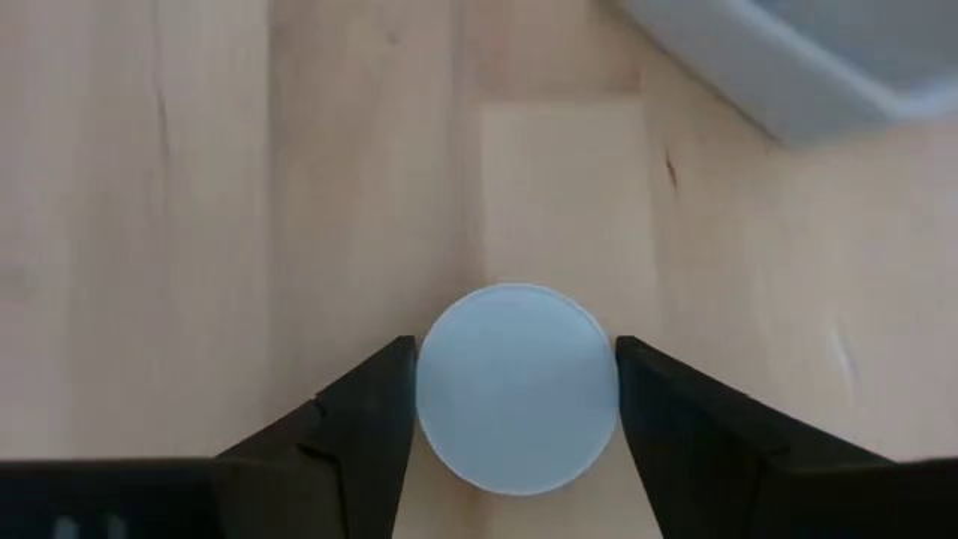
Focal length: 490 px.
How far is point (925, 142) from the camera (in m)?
0.116
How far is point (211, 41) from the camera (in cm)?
11.7
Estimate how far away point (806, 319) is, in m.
0.112
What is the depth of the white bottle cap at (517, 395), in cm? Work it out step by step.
Actual size ≈ 4.3 cm
Edge pixels: (517, 283), (517, 494)
Apparent size = 494 - 283 = 211 px
Depth = focal length × actual size / apparent size = 490 × 4.3 / 211 = 10.0 cm
